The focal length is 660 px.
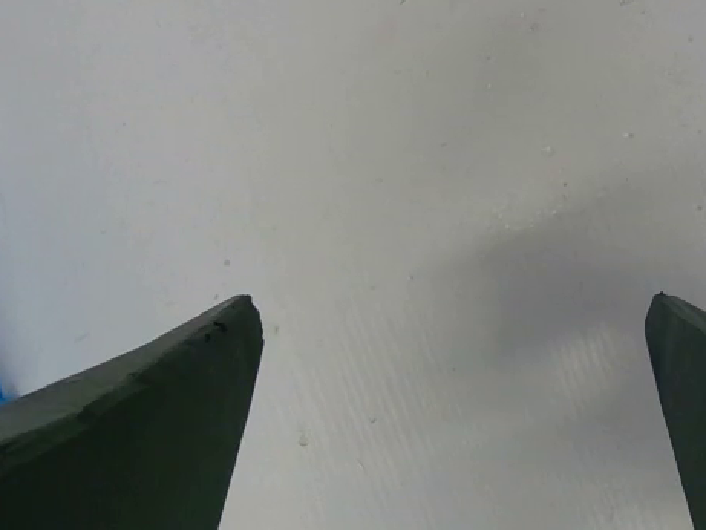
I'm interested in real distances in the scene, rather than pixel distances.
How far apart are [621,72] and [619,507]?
161mm

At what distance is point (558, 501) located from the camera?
0.244 meters

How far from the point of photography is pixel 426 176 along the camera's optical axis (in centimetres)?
26.8

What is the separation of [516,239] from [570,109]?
5.4 centimetres

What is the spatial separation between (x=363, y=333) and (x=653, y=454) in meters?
0.123

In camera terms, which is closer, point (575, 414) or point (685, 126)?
point (685, 126)

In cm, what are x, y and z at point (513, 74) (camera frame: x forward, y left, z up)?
(25.0, -6.3, 7.5)

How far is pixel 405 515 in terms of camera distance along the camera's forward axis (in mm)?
274

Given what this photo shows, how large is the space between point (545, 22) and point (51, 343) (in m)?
0.290

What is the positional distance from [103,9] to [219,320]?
277mm

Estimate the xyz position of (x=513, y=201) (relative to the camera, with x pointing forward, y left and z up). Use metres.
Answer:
(0.251, -0.063, 0.025)

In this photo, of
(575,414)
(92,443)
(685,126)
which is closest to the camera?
(92,443)

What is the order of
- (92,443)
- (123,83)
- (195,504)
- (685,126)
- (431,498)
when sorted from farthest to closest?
1. (123,83)
2. (431,498)
3. (685,126)
4. (195,504)
5. (92,443)

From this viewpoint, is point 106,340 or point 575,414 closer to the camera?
point 575,414

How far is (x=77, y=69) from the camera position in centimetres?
35.9

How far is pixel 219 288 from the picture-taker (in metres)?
0.317

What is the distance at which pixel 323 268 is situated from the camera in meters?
0.291

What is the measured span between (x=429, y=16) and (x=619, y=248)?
0.122 m

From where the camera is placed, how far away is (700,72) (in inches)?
8.55

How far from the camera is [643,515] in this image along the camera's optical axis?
0.751 ft

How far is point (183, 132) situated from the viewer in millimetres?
327

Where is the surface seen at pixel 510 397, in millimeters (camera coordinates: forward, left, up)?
(252, -61, -51)

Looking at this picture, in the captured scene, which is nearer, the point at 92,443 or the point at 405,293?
the point at 92,443
